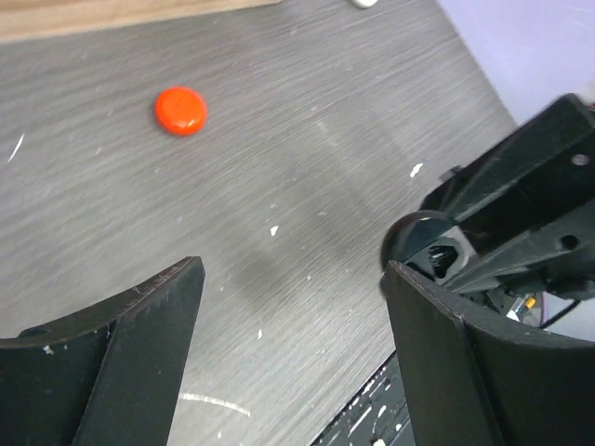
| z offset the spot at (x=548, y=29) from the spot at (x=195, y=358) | 252 millimeters |
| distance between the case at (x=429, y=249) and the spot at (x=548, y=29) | 613 millimeters |
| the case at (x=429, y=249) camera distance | 181 millimeters |
